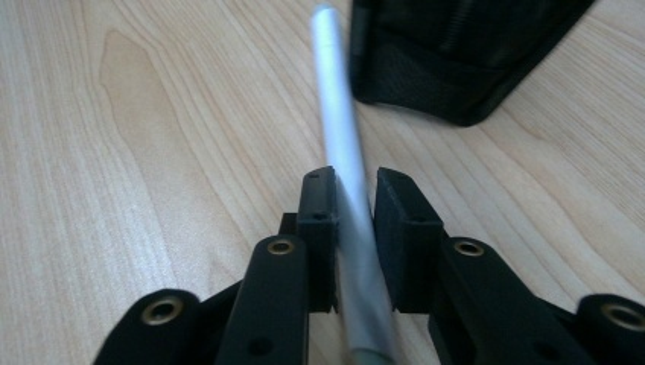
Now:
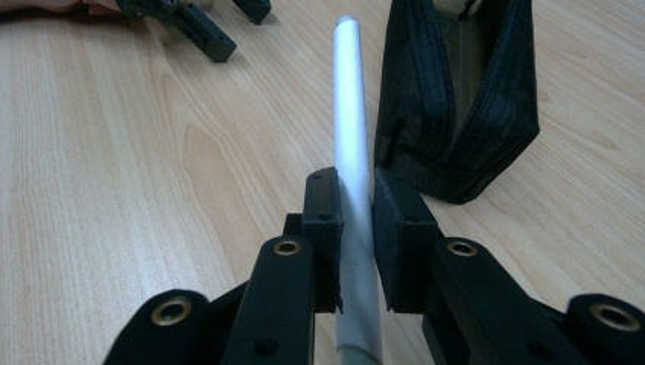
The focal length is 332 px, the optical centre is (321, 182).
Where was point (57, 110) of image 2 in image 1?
out of view
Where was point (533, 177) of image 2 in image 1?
[578, 93]
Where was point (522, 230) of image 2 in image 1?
[565, 161]
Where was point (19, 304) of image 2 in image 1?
out of view
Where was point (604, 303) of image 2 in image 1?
on the gripper
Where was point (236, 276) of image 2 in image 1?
[163, 226]
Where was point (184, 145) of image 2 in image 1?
[103, 54]
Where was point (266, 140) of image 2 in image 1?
[216, 48]
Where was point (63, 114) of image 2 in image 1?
out of view
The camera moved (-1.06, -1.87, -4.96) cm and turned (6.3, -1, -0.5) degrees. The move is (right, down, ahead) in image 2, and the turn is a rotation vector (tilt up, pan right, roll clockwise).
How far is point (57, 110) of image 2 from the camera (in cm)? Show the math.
In image 1: out of view, so can't triangulate
Depth: about 22.2 cm
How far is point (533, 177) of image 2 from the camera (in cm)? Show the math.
In image 1: (578, 93)
Lens distortion: small
Corrected for the turn = (578, 93) rotated by (-6.3, 1, 0.5) degrees = (582, 132)
Disparity in x = 582 - 533 = 49 px
Pixels from centre = 582 - 321 = 261 px
Depth = (focal length * move right - pixels from centre * move ahead) / disparity = (332 * (-1.06) - 261 * (-4.96)) / 49 = (-351.92 - (-1294.56)) / 49 = 942.64 / 49 = 19.2 cm
